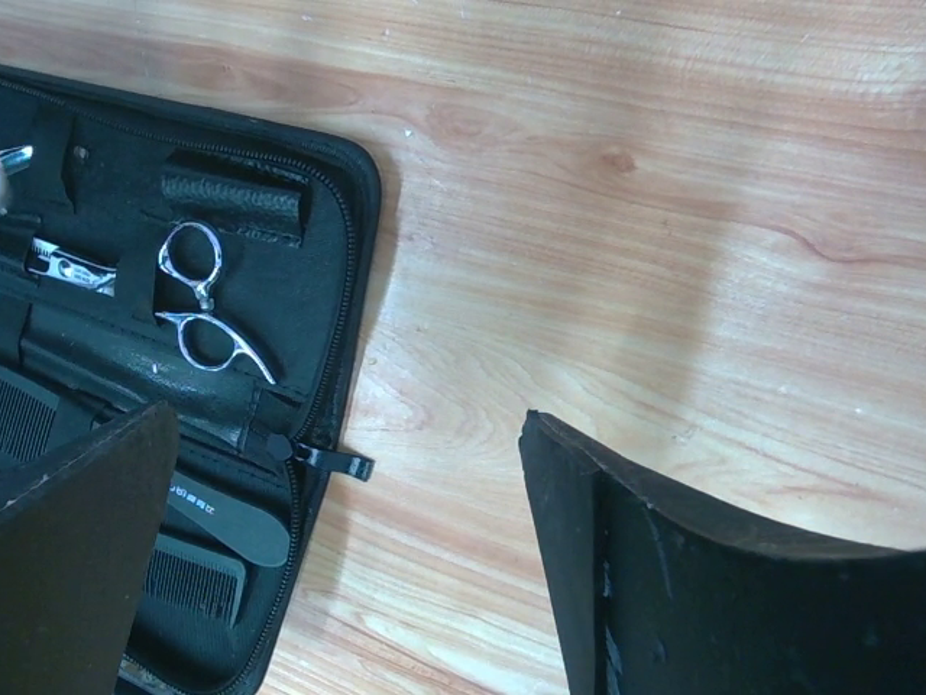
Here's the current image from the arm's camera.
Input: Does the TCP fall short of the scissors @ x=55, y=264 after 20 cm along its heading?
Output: nope
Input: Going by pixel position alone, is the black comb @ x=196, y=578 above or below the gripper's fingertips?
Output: below
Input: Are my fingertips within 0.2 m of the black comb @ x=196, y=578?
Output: yep
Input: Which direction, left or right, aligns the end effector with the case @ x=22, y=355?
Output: left
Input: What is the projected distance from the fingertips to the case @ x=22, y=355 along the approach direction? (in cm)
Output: 9
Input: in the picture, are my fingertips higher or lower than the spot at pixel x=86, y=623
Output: higher
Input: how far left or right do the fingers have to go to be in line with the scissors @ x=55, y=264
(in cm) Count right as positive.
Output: -12
